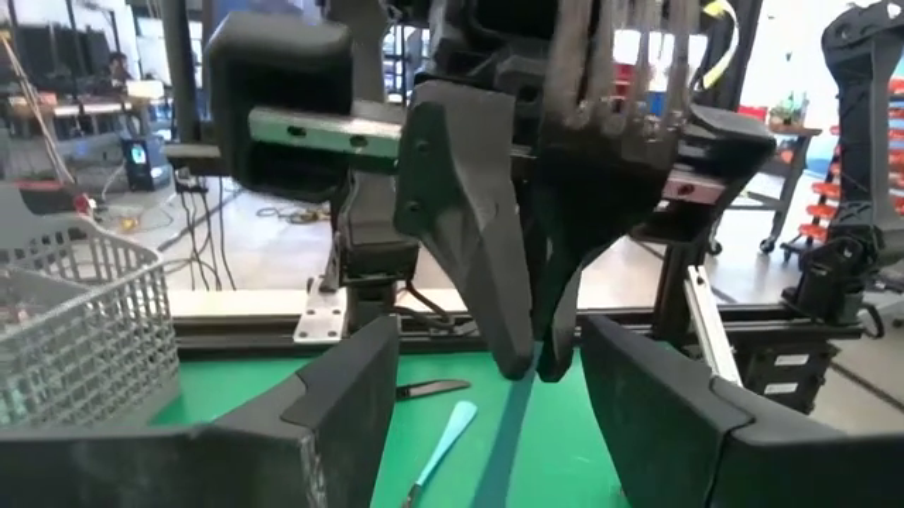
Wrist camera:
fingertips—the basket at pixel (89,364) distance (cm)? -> 35.7 cm
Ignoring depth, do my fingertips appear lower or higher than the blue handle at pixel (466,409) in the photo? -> Higher
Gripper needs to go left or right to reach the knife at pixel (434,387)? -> Left
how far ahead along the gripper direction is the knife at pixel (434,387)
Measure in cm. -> 28.6 cm
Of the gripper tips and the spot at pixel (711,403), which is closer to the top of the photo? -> The gripper tips
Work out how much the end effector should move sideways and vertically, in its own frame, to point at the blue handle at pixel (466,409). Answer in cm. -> 0.1 cm to the left / 22.1 cm down
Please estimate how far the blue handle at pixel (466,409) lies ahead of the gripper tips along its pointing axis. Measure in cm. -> 25.4 cm
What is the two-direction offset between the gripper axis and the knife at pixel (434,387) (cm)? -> 3.3 cm to the left / 21.9 cm down
